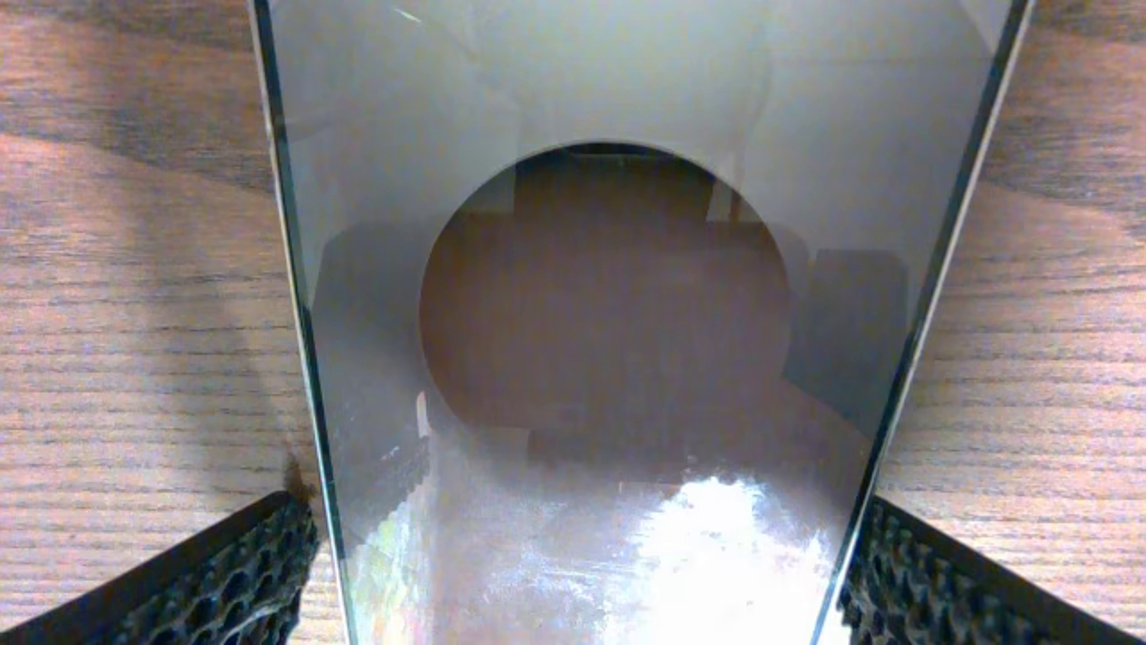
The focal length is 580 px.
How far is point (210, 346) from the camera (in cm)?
8.3
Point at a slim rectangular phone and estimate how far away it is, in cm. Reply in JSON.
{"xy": [622, 196], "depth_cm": 6.8}
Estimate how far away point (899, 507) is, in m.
0.094
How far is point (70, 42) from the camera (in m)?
0.067
